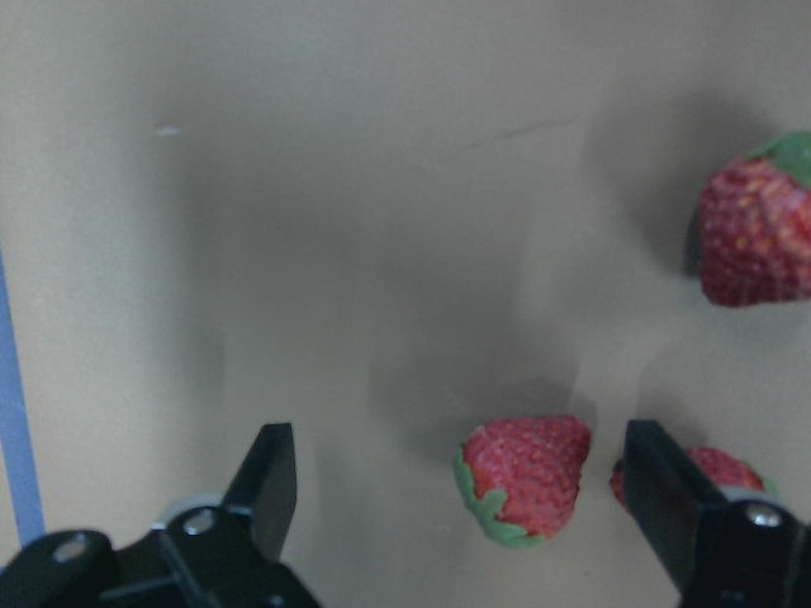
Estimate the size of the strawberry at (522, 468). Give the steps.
Real size ≈ 3.0 cm
Opposite edges: (522, 417), (522, 546)
Size in the image = 546 - 417 = 129 px
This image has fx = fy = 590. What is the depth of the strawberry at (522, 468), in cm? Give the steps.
Distance from the camera = focal length * real size / size in the image = 590 * 3.0 / 129 = 13.7 cm
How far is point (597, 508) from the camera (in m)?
0.17
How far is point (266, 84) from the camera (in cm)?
12.8
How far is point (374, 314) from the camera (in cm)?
14.9
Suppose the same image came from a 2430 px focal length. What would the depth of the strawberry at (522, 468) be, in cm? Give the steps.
Distance from the camera = focal length * real size / size in the image = 2430 * 3.0 / 129 = 56.5 cm
